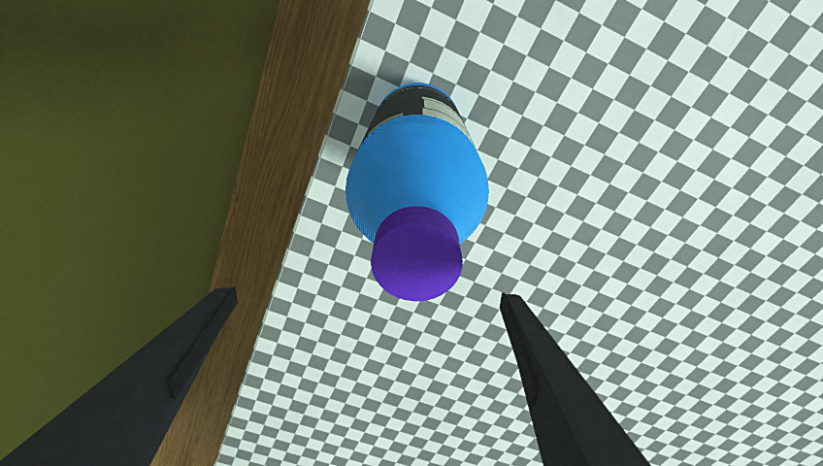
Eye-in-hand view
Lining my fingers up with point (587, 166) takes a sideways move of 6 inches to the right.
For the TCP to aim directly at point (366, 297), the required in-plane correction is 1 inch to the left and 6 inches down.
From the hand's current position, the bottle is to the right.
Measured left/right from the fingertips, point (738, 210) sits 11 inches to the right.
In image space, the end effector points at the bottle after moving up.
